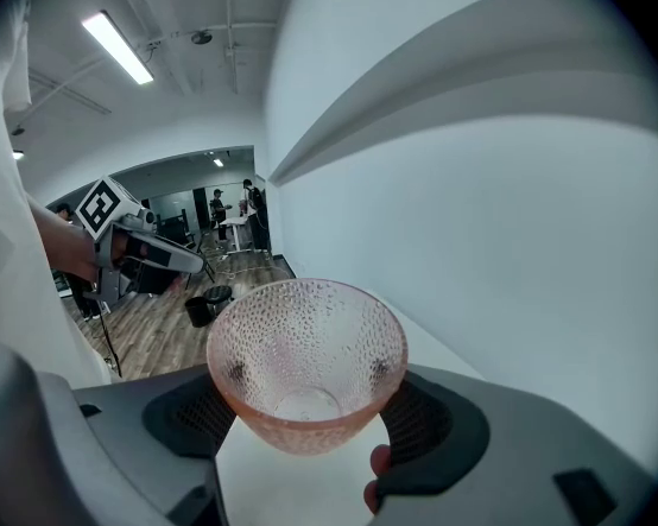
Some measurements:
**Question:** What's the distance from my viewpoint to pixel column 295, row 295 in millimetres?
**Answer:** 94 millimeters

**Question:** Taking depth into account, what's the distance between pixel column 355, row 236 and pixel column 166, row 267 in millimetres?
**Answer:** 800 millimeters

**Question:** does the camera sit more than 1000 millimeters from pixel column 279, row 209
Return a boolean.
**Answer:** True

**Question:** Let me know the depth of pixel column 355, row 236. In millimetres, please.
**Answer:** 890 millimeters

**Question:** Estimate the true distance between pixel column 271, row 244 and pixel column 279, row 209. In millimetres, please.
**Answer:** 711 millimeters

